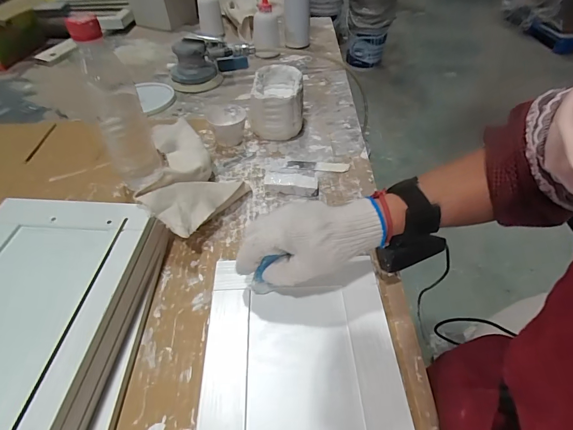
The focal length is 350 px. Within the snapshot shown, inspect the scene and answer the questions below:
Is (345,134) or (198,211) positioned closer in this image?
(198,211)

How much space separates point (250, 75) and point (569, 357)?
77.7 centimetres

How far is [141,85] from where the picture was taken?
0.75 metres

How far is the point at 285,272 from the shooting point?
332 mm

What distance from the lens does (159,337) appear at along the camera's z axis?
351mm

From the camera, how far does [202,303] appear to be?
1.240 feet

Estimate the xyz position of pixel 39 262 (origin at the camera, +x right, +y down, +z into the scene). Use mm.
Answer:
(-272, 53, 382)

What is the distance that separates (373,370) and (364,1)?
2.63 meters

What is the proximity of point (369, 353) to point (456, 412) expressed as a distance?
8.2cm

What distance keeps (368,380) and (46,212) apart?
382 millimetres

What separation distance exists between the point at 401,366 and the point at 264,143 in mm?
393

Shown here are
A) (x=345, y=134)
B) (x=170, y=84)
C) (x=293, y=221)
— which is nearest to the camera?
(x=293, y=221)

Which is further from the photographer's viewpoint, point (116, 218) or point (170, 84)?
point (170, 84)

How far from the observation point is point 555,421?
0.520ft

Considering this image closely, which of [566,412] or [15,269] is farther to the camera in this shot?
[15,269]

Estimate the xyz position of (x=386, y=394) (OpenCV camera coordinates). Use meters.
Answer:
(0.087, 0.157, 0.302)

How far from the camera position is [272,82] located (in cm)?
60.9

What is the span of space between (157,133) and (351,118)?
347mm

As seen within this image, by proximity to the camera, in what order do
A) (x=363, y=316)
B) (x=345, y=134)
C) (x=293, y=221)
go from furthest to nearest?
1. (x=345, y=134)
2. (x=363, y=316)
3. (x=293, y=221)

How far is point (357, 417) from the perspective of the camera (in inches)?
11.49

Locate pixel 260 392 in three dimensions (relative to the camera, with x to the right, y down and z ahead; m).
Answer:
(-0.023, 0.159, 0.309)

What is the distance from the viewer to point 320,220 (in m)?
0.32

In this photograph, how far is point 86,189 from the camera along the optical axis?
511 mm
